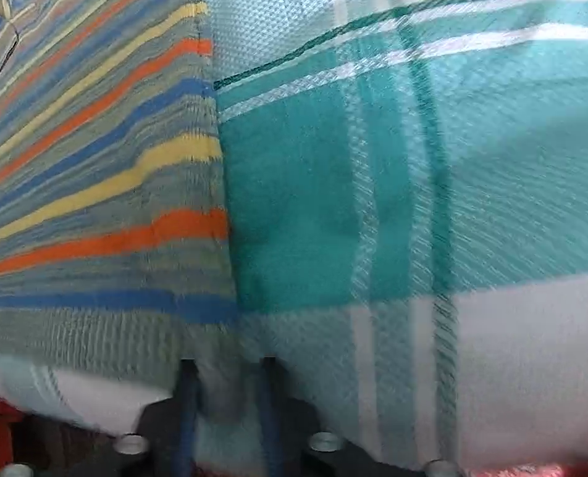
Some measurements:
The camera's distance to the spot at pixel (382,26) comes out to one hundred twenty millimetres.
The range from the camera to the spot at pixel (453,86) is one hundred four millimetres.
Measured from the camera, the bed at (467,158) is ninety-seven millimetres away.
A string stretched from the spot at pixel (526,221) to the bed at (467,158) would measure twenty-five millimetres.
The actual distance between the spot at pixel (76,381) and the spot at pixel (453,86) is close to one hundred ninety-two millimetres.
